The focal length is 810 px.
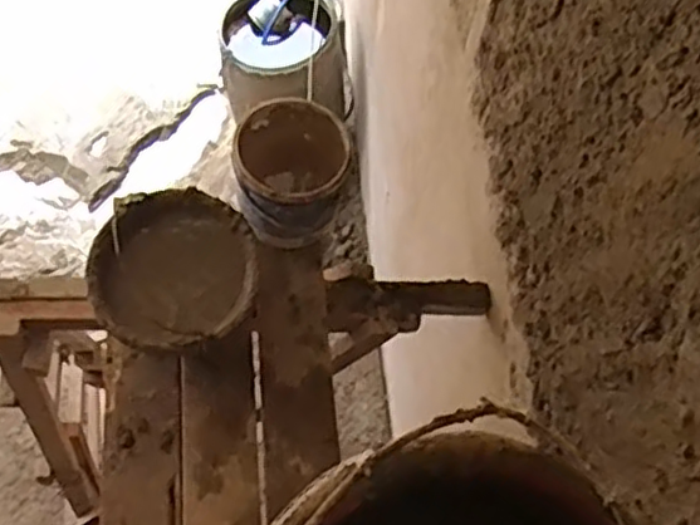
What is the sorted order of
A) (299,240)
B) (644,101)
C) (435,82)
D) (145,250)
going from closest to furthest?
(644,101)
(145,250)
(299,240)
(435,82)

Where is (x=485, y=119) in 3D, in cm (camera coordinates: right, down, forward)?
(23.0, -24.3, 140.2)

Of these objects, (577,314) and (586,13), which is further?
(577,314)

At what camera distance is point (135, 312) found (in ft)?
3.814

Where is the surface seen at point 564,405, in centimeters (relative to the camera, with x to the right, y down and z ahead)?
(27.9, 18.6, 109.3)

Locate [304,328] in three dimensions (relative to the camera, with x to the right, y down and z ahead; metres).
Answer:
(-0.074, 0.106, 1.309)

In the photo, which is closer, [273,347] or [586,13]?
[586,13]

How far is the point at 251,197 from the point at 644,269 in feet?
2.031

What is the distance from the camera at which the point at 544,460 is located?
1.427ft

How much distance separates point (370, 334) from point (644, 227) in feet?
2.199

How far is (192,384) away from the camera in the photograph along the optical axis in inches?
50.76

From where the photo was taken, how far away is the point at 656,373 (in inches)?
32.02

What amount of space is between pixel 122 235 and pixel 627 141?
0.721 metres

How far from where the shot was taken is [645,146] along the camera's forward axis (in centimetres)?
80.5

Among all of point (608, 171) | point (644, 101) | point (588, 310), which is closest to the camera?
point (644, 101)

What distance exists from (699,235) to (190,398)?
81.9 centimetres

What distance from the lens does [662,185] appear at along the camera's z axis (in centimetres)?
78.1

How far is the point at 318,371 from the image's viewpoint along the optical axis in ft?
4.283

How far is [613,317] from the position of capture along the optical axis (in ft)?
3.027

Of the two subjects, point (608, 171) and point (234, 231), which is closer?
point (608, 171)

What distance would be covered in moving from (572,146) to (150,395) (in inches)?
28.55

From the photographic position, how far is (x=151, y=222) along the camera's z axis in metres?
1.218

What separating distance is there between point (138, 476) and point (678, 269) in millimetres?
832
